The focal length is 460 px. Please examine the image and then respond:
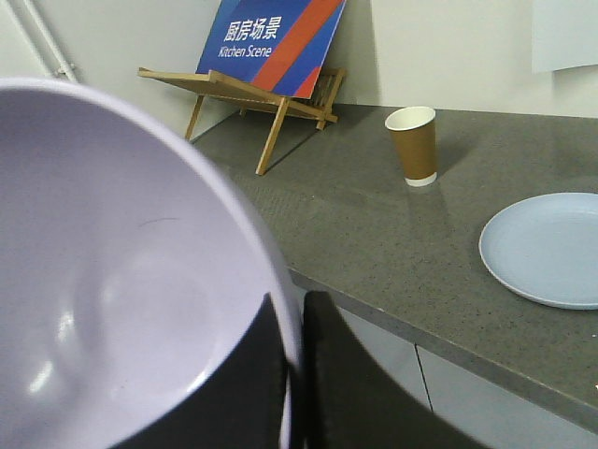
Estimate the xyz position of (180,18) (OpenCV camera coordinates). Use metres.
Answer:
(-0.355, -0.574, 1.382)

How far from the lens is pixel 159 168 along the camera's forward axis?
0.145 m

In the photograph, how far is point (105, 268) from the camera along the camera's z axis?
0.174m

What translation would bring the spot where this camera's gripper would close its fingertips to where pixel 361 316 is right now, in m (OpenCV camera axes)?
(0.096, 0.136, 0.598)

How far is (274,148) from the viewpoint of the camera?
1.246 meters

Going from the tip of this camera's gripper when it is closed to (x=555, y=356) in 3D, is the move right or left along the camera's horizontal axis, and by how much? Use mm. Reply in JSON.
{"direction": "right", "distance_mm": 288}

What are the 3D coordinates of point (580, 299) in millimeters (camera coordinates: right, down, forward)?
(342, 109, 565)

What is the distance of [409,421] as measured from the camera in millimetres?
64

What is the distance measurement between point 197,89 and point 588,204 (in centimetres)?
97.1

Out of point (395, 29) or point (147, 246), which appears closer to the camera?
point (147, 246)

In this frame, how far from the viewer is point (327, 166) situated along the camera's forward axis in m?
1.068

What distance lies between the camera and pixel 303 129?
4.224 feet

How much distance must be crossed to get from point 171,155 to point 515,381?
53.5cm

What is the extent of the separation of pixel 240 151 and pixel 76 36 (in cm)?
51.1

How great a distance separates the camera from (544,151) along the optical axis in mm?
853

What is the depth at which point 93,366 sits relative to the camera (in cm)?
17.3

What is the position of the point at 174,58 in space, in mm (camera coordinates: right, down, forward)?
(-381, -461, 1405)

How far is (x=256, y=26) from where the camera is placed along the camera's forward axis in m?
1.266

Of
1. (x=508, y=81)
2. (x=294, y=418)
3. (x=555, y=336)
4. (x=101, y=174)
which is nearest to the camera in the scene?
(x=294, y=418)

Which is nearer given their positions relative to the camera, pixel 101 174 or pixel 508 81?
pixel 101 174

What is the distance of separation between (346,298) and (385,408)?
658 millimetres

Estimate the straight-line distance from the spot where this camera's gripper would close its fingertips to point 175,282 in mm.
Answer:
67

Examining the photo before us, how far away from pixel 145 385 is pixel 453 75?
1.041 m

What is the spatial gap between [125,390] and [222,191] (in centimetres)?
10.5

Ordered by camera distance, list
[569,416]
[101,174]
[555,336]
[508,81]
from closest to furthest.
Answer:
[101,174] < [569,416] < [555,336] < [508,81]

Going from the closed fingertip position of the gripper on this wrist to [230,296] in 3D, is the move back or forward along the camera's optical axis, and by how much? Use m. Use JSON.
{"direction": "forward", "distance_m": 0.038}

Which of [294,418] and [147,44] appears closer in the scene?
[294,418]
